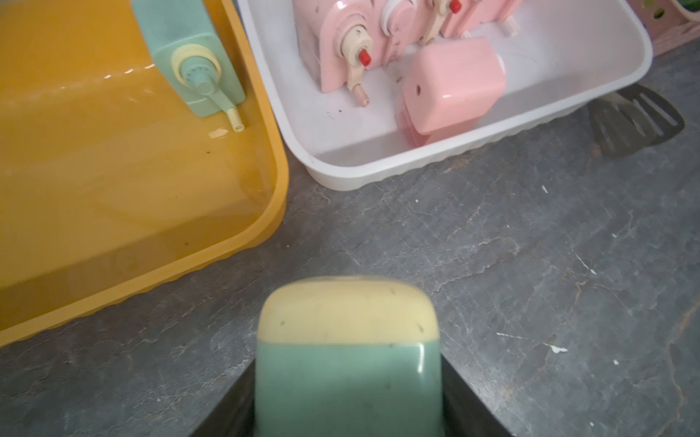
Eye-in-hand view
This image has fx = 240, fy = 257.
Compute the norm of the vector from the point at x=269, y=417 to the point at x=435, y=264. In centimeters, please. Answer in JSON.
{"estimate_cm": 20.7}
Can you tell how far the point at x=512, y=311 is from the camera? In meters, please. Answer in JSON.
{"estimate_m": 0.234}
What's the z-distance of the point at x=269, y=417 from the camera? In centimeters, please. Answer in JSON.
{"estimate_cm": 6.4}
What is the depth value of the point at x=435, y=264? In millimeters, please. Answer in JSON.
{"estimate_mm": 240}
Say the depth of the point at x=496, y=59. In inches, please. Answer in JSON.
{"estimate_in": 7.9}
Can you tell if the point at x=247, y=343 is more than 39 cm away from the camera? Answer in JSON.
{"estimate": false}
